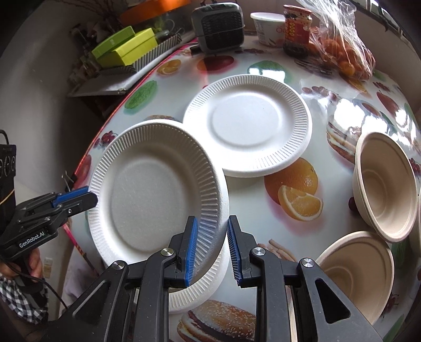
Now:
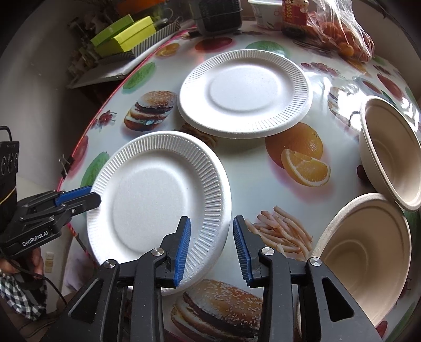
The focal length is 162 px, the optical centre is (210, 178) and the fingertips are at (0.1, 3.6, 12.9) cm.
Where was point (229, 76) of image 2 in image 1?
[231, 105]
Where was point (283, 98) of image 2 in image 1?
[283, 131]
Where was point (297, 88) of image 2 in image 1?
[298, 120]
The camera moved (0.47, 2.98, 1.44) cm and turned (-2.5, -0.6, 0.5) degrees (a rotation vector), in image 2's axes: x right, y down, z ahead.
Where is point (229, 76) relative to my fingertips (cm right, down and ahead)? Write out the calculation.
Match in image 1: (231, 105)
Lens distortion: too large to triangulate
Depth by eye ≈ 19.8 cm
Right of the camera ≈ 2.7 cm
Down from the camera ≈ -14.6 cm
From the fingertips = (right, down, depth) − fingertips = (2.7, -14.6, 19.8) − (0.1, 3.6, 12.9) = (2.6, -18.2, 6.9) cm
Between the fingers? no
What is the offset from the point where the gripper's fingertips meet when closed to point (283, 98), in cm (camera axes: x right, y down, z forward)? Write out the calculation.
Match in image 1: (283, 131)
Lens distortion: too large to triangulate
Depth by eye ≈ 16.3 cm
Right of the camera ≈ 8.8 cm
Down from the camera ≈ -9.7 cm
From the fingertips = (right, down, depth) − fingertips = (8.8, -9.7, 16.3) − (0.1, 3.6, 12.9) = (8.7, -13.3, 3.4) cm
Between the fingers? no
